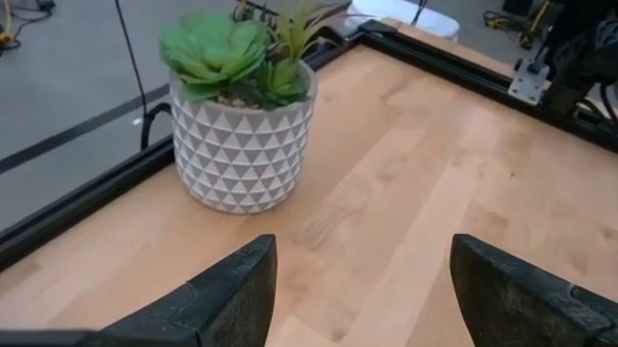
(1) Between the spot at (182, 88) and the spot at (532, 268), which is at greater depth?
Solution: spot at (182, 88)
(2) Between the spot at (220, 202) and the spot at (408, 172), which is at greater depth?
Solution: spot at (408, 172)
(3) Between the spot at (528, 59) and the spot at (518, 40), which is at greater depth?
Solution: spot at (518, 40)
